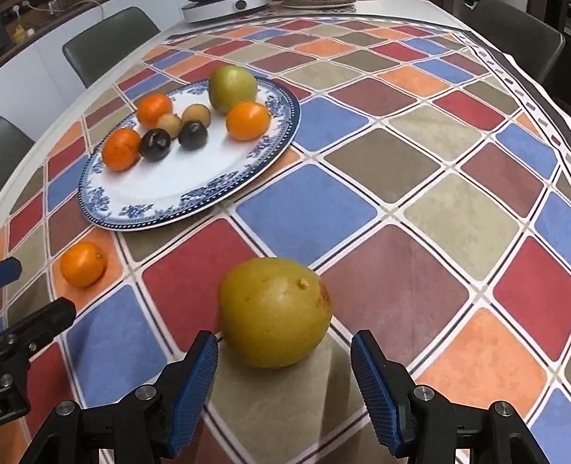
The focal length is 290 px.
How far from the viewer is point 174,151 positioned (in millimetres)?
243

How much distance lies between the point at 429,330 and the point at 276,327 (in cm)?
8.4

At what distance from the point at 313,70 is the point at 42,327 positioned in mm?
356

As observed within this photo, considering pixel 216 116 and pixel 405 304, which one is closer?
pixel 405 304

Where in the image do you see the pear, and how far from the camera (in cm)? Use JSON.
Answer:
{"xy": [275, 312], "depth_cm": 10.4}

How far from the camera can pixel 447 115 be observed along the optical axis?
237mm

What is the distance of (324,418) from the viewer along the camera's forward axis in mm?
113

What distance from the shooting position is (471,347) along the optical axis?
0.121m

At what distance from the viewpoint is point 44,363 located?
0.141 m

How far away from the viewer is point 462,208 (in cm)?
17.2

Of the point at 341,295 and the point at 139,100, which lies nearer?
the point at 341,295

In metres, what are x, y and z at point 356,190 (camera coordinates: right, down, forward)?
(0.047, -0.028, 0.191)

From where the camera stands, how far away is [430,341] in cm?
12.7

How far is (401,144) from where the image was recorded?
0.706 ft

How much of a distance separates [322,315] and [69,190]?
29.9cm

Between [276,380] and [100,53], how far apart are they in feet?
3.229

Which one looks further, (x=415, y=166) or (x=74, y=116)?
(x=74, y=116)

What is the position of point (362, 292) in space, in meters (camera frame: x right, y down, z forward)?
(0.041, 0.032, 0.149)
